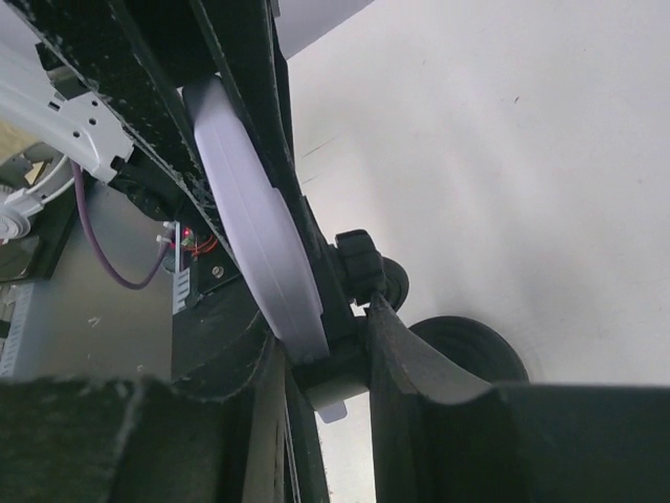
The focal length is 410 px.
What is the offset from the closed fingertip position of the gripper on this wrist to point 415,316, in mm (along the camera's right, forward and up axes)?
(67, 190, -32)

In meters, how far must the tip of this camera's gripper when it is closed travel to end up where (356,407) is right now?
0.211

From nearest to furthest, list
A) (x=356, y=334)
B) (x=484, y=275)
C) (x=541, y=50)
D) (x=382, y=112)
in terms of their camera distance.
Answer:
1. (x=356, y=334)
2. (x=484, y=275)
3. (x=541, y=50)
4. (x=382, y=112)

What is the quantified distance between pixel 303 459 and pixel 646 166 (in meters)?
0.351

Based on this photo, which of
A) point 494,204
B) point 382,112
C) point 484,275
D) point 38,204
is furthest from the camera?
point 38,204

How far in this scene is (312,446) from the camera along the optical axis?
1.103ft

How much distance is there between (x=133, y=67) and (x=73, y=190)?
765 mm

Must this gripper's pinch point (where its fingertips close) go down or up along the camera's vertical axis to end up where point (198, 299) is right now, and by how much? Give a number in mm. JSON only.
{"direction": "down", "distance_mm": 31}

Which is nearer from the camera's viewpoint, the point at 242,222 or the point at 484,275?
the point at 242,222

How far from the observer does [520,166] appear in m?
0.351

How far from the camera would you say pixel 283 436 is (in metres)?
0.098

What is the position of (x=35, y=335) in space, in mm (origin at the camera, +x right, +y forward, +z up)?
(-464, 622, -121)

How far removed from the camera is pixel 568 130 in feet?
1.127

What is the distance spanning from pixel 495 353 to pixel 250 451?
26.1cm

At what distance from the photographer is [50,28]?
83 millimetres

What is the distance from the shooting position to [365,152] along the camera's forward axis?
1.473 feet

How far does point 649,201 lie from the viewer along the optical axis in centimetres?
29.0

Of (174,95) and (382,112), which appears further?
(382,112)

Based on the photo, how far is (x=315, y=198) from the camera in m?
0.457

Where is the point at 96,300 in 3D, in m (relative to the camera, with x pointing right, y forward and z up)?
(-0.343, 0.581, -0.062)

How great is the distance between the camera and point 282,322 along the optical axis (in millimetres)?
98

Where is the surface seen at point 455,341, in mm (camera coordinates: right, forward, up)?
(90, 305, -63)

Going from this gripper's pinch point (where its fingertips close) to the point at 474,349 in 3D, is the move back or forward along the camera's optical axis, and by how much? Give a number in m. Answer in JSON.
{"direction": "forward", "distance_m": 0.146}

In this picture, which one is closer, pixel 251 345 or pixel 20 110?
pixel 251 345

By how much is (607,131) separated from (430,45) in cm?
23.2

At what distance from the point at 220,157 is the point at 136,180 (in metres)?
0.350

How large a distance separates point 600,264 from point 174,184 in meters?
0.375
